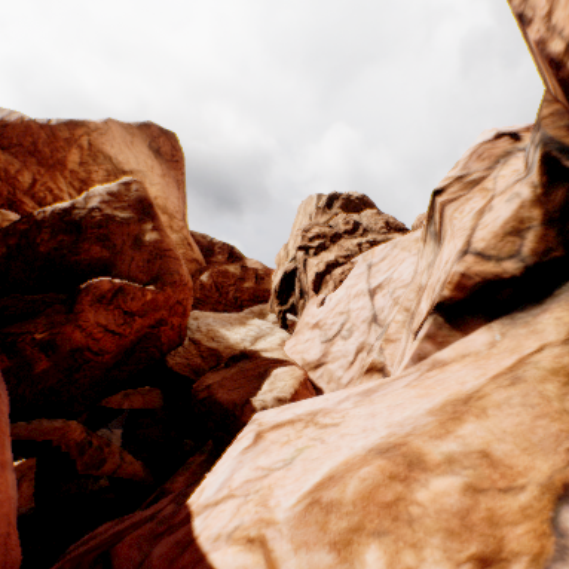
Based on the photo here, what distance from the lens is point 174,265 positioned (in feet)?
87.7

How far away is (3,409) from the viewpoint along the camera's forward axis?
34.8 feet

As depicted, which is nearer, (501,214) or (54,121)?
(501,214)

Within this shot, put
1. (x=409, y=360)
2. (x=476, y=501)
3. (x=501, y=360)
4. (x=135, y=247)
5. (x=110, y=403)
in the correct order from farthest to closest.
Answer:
1. (x=110, y=403)
2. (x=135, y=247)
3. (x=409, y=360)
4. (x=501, y=360)
5. (x=476, y=501)

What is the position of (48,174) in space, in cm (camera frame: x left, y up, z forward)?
(1745, 791, 3968)

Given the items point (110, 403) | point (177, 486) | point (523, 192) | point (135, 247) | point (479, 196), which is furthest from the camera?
point (110, 403)

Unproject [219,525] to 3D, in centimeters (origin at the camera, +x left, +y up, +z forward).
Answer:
(73, -272, 517)

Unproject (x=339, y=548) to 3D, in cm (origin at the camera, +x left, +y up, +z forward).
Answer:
(-54, -256, 428)

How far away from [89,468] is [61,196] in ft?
76.6

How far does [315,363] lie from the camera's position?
25.8 metres

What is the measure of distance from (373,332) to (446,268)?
15661 mm

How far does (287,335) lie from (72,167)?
21.7 metres

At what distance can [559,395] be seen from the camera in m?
5.05

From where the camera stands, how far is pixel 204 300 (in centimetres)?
4511

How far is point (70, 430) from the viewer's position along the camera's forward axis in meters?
25.2

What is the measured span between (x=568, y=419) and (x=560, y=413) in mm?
107

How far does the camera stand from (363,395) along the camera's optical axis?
7.01 m

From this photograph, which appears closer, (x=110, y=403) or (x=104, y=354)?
(x=104, y=354)

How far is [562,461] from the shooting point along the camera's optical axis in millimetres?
4354

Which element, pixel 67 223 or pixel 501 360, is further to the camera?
pixel 67 223

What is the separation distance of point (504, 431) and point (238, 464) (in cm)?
360

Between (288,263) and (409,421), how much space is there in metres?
30.9

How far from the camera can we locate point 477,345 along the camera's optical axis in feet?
22.2
